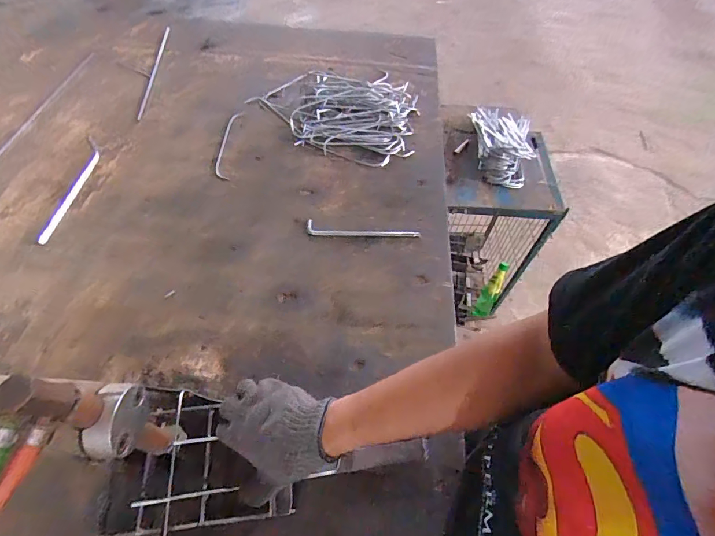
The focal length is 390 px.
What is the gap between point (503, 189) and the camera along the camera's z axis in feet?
3.364

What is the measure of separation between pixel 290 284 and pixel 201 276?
0.494 ft

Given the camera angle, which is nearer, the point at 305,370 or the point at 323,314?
the point at 305,370

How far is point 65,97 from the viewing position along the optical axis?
0.800m

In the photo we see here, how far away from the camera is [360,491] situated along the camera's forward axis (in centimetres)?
49.0

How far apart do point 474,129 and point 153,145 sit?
85.2 cm

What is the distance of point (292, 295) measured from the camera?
0.648 m

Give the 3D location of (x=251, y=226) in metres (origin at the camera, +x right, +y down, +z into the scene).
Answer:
(-0.199, -0.078, 0.722)

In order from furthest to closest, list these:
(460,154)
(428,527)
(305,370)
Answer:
(460,154), (305,370), (428,527)

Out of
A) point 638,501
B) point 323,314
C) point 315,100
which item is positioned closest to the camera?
point 638,501

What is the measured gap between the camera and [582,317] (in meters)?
0.314

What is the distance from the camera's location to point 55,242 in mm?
664

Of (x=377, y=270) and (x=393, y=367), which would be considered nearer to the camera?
(x=393, y=367)

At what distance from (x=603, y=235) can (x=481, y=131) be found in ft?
5.222

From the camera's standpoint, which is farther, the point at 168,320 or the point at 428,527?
the point at 168,320

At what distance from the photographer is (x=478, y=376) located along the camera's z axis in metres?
0.377

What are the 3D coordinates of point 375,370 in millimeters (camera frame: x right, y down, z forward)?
(26, 153, 579)

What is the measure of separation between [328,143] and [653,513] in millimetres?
778

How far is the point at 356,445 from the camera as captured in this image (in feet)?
1.336

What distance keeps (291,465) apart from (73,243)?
551mm

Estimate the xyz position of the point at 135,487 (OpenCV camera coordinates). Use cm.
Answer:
(-26.8, 26.5, 46.1)

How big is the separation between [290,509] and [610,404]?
39.6cm

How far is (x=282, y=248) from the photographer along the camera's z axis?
2.296 ft
